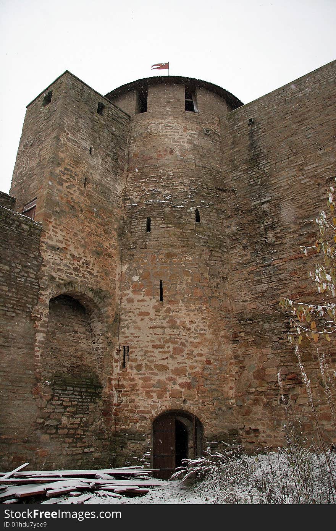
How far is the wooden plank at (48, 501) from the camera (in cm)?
497.7
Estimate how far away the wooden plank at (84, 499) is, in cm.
506.2
